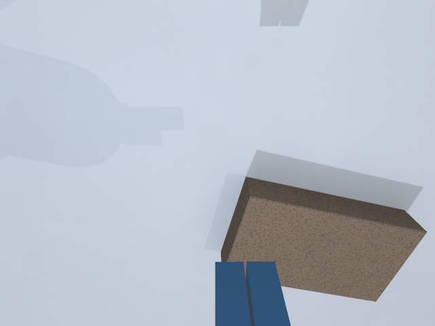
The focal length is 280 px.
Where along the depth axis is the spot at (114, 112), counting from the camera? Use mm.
It's about 182 mm away.
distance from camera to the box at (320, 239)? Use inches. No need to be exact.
8 in or so.
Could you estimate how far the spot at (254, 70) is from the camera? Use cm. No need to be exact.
About 17 cm from the camera.
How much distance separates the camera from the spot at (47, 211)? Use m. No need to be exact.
Roughly 0.22 m from the viewpoint.
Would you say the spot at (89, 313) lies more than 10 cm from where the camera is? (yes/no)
Yes.
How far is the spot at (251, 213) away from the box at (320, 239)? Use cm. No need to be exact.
Approximately 6 cm.
